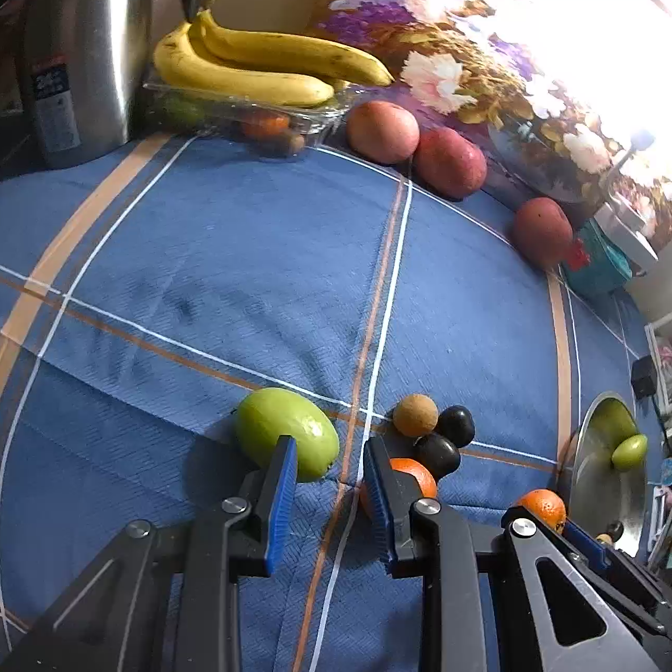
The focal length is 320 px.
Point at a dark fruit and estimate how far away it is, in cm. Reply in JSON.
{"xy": [456, 425], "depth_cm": 17.7}
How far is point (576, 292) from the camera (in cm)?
32.4
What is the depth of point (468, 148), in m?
0.24
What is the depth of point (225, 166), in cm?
21.5
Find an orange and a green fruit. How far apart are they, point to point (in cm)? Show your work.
Orange: at (543, 500), depth ≈ 12.5 cm
Green fruit: at (270, 413), depth ≈ 13.6 cm
Offset across the image ≈ 14.4 cm
Depth offset = 13.6 − 12.5 = 1.1 cm
Distance = √(offset across the image² + depth offset²) = √(14.4² + 1.1²) = 14.4 cm
